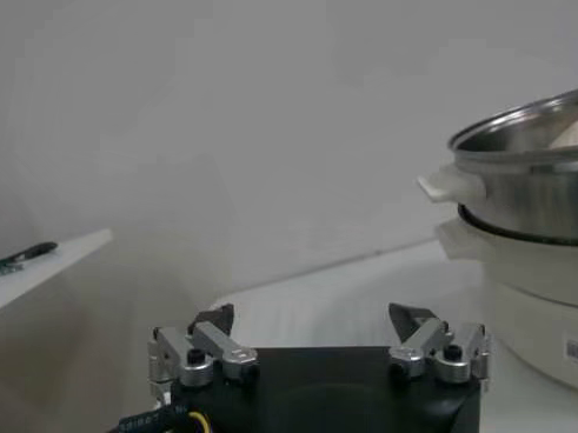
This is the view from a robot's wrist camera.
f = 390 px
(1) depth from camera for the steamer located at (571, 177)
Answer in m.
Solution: Roughly 0.253m
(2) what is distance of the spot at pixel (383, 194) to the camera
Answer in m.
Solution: Roughly 0.709m
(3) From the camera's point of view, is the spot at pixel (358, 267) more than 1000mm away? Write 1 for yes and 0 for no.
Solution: 0
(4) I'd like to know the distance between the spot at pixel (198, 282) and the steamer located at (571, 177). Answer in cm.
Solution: Roughly 66.9cm
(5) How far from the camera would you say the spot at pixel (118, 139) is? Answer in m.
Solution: Roughly 0.709m
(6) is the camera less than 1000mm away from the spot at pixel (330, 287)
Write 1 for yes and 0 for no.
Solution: 1
